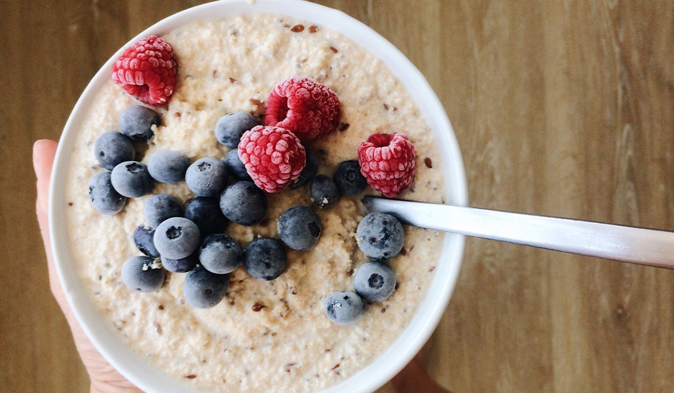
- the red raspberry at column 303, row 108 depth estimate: 21.4 cm
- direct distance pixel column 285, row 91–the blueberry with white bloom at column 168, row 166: 4.7 cm
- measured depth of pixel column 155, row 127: 23.4 cm
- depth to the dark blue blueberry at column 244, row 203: 21.5 cm
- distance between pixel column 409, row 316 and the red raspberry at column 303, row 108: 8.3 cm
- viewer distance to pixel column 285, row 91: 21.7 cm
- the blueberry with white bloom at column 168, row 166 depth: 22.1 cm
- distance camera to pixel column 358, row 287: 22.6 cm
